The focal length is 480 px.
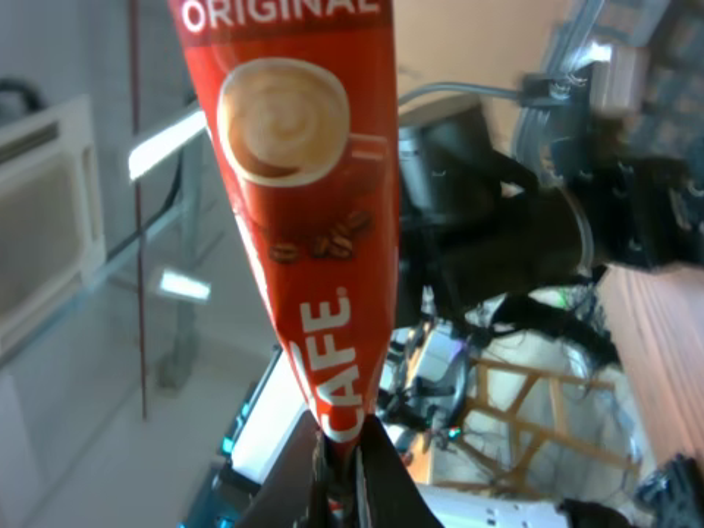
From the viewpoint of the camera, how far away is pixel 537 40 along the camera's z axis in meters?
0.802

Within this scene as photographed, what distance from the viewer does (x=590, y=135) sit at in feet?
0.958

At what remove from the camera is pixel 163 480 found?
486.9 cm

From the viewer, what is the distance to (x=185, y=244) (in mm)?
4953

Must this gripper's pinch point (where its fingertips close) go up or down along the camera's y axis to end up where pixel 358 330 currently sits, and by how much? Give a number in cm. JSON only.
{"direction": "up", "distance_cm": 2.4}

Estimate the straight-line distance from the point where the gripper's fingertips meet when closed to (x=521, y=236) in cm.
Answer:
21.2

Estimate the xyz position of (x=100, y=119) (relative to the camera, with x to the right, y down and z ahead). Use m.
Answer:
(-1.733, -0.996, 3.241)

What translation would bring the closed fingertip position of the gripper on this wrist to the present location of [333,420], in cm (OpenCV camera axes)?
(-0.2, -0.8, -1.5)

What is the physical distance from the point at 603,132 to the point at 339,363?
0.935ft

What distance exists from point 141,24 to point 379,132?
12.798 feet

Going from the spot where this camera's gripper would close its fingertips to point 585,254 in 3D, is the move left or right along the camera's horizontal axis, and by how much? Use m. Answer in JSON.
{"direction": "right", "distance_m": 0.139}

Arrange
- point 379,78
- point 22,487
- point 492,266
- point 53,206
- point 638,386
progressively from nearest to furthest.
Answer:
point 379,78
point 492,266
point 638,386
point 53,206
point 22,487

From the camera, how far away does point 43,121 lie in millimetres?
2728

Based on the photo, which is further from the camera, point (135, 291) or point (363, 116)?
point (135, 291)

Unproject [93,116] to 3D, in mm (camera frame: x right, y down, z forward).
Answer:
(-1749, -996, 3175)

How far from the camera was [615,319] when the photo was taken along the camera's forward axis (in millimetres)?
827

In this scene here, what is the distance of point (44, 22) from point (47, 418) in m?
3.049

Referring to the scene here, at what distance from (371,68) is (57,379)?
15.133 feet

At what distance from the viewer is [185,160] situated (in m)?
4.455

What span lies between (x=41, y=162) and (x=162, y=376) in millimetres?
3160

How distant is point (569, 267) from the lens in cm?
28.0

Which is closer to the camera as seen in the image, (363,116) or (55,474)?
(363,116)

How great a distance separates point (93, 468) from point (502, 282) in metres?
5.473

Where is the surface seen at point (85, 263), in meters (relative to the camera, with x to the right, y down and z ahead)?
(-2.026, -0.005, 3.586)

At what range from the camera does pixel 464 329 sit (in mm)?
291

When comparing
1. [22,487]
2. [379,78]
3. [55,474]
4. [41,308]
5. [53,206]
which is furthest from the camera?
[55,474]
